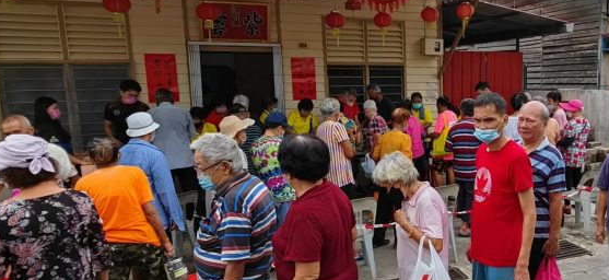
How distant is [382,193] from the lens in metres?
5.80

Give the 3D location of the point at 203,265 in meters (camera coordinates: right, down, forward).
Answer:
(-0.48, 0.65, 2.86)

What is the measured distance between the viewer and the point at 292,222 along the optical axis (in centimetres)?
237

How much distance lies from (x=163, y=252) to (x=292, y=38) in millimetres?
4723

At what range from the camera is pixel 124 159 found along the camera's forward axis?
448cm

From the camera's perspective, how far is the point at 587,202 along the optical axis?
5775 millimetres

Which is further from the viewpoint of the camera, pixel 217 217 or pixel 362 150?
pixel 362 150

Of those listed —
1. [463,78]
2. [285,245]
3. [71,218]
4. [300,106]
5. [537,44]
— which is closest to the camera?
[285,245]

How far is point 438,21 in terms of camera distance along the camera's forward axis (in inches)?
339

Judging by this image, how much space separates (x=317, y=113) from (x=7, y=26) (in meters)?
3.88

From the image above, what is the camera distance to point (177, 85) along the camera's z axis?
7864 mm

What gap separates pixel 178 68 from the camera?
784 cm

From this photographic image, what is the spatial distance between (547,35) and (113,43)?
9149 mm

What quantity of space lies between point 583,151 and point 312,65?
4.24 meters

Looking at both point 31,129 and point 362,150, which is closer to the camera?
point 31,129

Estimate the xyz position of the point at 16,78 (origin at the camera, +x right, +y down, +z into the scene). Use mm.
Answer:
(-3409, -753, 7573)

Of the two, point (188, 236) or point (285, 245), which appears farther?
point (188, 236)

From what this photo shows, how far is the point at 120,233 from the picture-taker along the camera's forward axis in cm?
386

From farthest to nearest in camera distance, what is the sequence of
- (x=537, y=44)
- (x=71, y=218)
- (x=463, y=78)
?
(x=537, y=44)
(x=463, y=78)
(x=71, y=218)

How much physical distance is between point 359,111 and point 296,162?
5.73 m

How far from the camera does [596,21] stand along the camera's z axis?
1023 cm

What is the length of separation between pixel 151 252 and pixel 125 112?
3.41 metres

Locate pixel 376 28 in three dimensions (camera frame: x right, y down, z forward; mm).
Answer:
(1231, -1813, 8427)
